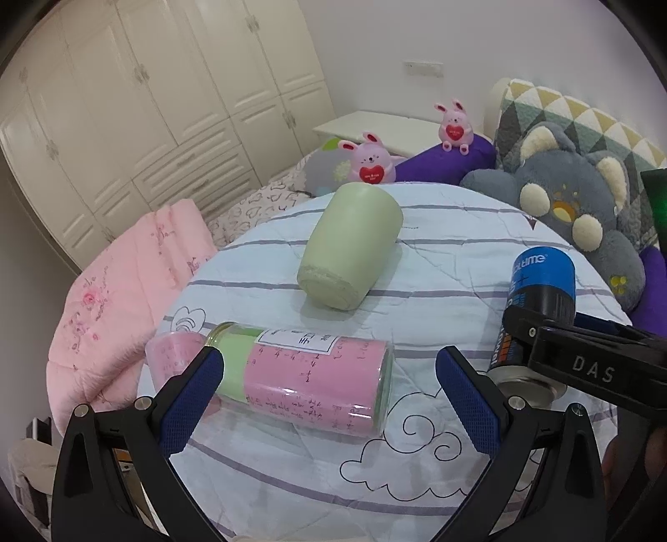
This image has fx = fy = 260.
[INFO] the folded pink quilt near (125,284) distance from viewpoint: 72 centimetres
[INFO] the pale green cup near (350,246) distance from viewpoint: 21 centimetres
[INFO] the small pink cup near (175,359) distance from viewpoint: 18 centimetres
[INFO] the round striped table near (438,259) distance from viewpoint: 24 centimetres
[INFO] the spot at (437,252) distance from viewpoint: 25 centimetres
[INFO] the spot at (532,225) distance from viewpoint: 23 centimetres
